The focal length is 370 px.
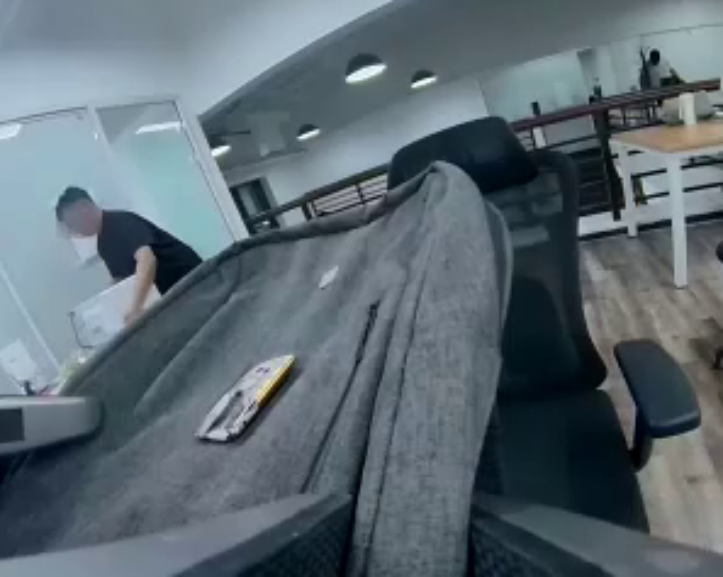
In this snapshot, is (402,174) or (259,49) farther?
(259,49)

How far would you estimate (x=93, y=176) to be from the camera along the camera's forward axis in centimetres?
265.2

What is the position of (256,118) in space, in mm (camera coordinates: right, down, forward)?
(-1473, -2392, 4913)

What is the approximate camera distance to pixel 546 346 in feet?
2.638

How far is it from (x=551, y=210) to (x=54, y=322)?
295.9 cm

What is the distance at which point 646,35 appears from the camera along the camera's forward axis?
11.886ft

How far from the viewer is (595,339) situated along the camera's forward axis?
1595mm

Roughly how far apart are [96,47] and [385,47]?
3212 mm

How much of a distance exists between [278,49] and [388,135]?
257.3 centimetres

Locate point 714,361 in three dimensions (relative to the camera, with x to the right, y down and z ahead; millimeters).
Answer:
(1450, 273, 1117)

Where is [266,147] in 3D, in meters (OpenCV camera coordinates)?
(-1.374, -2.041, 5.145)

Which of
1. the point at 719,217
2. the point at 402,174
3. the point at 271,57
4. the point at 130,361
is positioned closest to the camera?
the point at 130,361

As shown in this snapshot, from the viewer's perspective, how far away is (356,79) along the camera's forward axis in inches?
174.47

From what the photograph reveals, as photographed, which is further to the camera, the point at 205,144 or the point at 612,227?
the point at 205,144

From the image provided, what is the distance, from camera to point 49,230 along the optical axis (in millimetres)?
2222

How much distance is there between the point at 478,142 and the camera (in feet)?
2.712

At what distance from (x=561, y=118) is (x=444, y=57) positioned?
2.748 metres

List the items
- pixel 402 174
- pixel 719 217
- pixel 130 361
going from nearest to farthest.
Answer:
pixel 130 361, pixel 402 174, pixel 719 217

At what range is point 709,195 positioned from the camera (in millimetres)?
2238

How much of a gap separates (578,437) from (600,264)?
209.1cm

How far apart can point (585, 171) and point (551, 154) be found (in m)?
2.482

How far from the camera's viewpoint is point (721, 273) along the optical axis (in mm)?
1590
